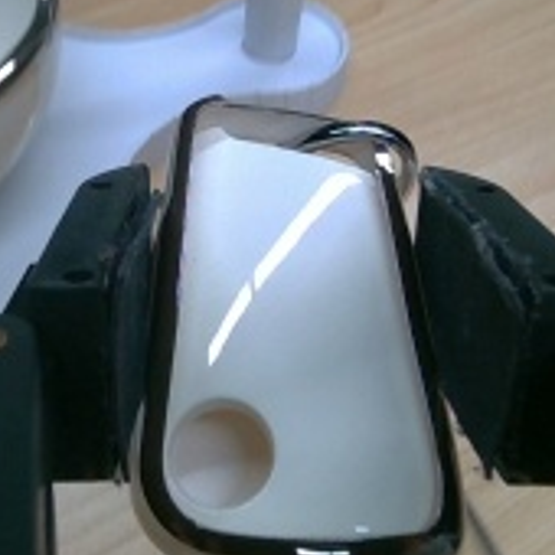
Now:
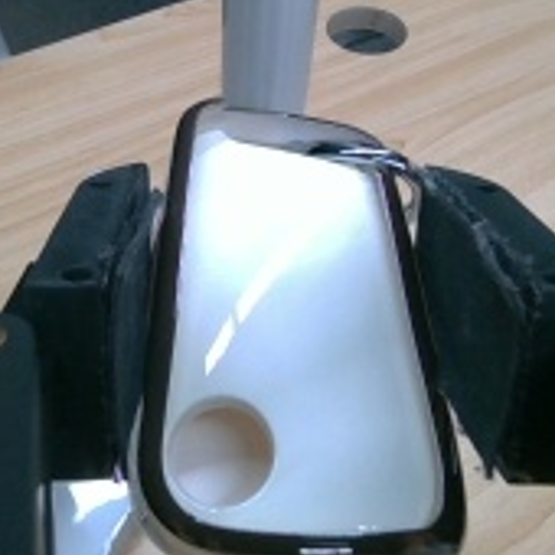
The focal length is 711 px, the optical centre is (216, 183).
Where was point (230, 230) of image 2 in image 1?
moved
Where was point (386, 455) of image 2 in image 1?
moved
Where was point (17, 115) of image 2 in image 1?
out of view
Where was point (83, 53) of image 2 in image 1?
out of view
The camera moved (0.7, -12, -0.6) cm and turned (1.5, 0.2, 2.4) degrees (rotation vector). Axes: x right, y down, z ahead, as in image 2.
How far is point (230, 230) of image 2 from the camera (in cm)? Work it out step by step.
Match in image 1: it moved, so can't triangulate
Estimated depth ≈ 9.0 cm
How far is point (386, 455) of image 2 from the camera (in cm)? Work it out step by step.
Match in image 1: it moved, so can't triangulate
Estimated depth ≈ 7.3 cm
